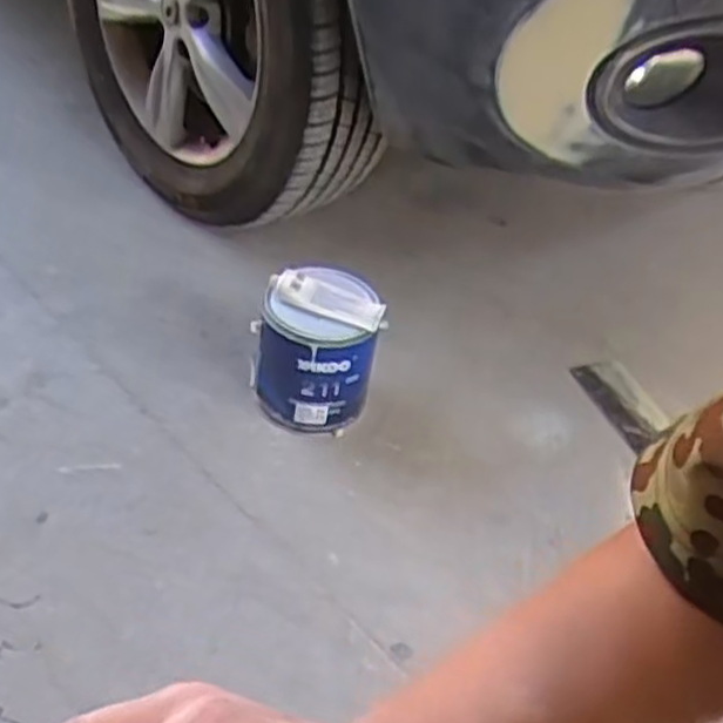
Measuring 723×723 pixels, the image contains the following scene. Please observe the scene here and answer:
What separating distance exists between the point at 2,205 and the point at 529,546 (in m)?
0.97

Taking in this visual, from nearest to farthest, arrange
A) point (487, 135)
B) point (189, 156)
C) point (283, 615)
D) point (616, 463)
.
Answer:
1. point (283, 615)
2. point (487, 135)
3. point (616, 463)
4. point (189, 156)

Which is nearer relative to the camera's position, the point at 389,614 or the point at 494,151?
the point at 389,614

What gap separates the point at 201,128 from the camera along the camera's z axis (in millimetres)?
1411

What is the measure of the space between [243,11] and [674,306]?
0.84 m

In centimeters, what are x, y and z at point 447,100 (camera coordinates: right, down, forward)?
(10.1, -30.7, 107.1)

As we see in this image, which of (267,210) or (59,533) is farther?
(267,210)

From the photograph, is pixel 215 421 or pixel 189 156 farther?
pixel 189 156

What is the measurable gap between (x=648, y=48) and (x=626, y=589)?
2.605ft

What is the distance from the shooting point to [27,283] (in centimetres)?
129.5

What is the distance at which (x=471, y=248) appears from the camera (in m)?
1.60

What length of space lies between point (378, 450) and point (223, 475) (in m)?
0.21

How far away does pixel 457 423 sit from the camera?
1.20 m

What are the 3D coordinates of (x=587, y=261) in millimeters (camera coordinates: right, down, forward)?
(378, -168, 1543)

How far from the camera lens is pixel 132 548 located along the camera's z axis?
0.99 m

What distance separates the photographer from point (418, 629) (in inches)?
38.58

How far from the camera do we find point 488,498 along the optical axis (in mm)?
1147

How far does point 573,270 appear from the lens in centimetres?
155.3

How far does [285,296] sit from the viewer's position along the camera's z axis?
1.11 meters

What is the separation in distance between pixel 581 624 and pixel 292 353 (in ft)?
2.51

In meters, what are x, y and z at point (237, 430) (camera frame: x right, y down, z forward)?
(-0.157, 0.087, 1.147)

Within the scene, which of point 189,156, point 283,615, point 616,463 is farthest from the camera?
point 189,156

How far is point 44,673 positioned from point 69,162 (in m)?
0.93
